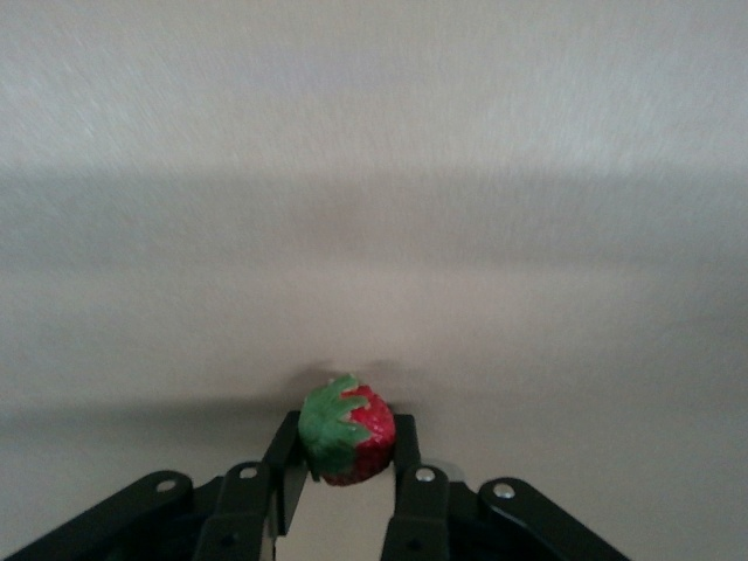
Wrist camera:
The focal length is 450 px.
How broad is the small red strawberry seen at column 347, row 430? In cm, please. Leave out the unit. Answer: 3.0
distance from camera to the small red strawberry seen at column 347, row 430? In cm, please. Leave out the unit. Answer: 13.3
